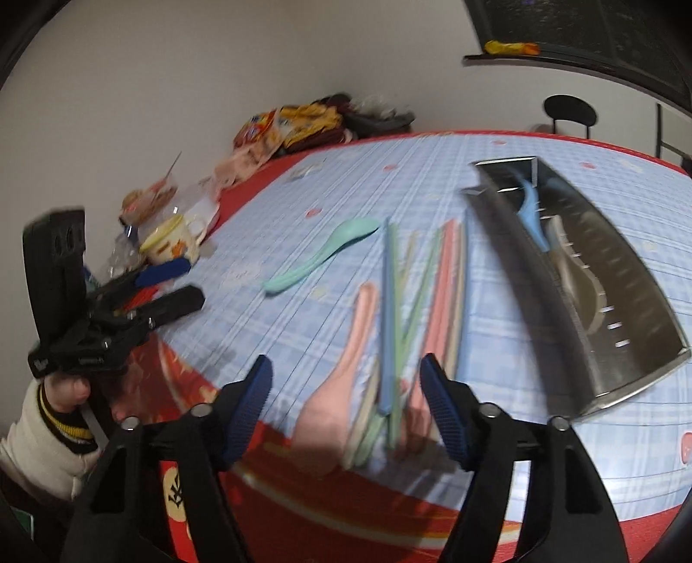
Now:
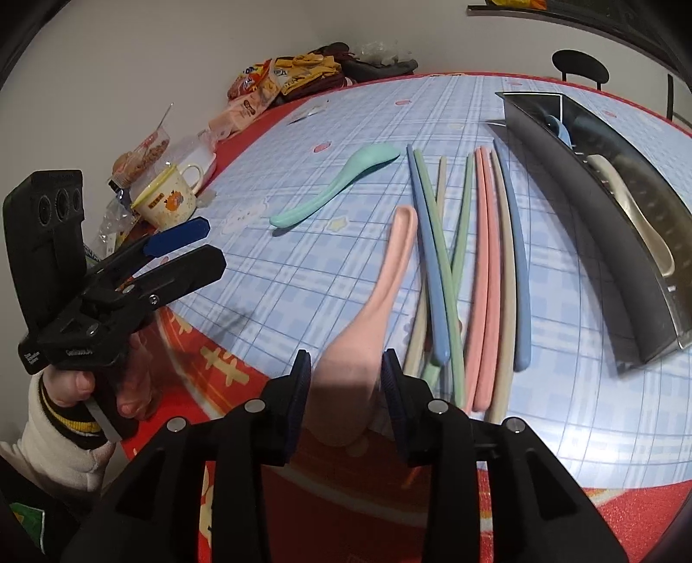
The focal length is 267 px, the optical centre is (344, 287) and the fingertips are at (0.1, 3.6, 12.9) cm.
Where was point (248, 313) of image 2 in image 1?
[241, 363]
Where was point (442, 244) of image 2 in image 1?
[399, 316]
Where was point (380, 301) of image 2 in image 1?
[348, 363]
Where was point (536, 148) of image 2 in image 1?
[502, 219]
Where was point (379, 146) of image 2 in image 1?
[361, 220]
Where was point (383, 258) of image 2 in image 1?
[351, 327]
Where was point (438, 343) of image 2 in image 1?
[383, 397]
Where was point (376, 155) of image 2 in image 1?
[357, 229]
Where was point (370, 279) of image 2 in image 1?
[339, 344]
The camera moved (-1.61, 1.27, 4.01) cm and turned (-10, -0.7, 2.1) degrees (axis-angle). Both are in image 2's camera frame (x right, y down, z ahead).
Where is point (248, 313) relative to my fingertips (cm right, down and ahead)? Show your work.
Match in image 1: (241, 363)
Lens distortion: small
With the camera's turn undone = (241, 363) rotated by (10, 0.7, -2.1) degrees = (250, 318)
Disparity in y = 318 - 313 = 5 px, too small to triangulate
Depth by eye ≈ 19.0 cm
Right of the camera ≈ -7.1 cm
Down from the camera ≈ 1.9 cm
Offset = (right, down, depth) - fingertips = (-7.1, 1.9, 19.0) - (0.1, 3.6, 12.9) = (-7.2, -1.7, 6.1) cm
Between the fingers? no
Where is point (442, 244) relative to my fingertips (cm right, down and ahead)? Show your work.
Match in image 1: (399, 316)
Lens distortion: too large to triangulate
Depth by eye ≈ 14.8 cm
Right of the camera ≈ 5.8 cm
Down from the camera ≈ -2.6 cm
Offset = (right, down, depth) - fingertips = (5.8, -2.6, 14.8) - (0.1, 3.6, 12.9) = (5.7, -6.2, 1.9) cm
Between the fingers? no
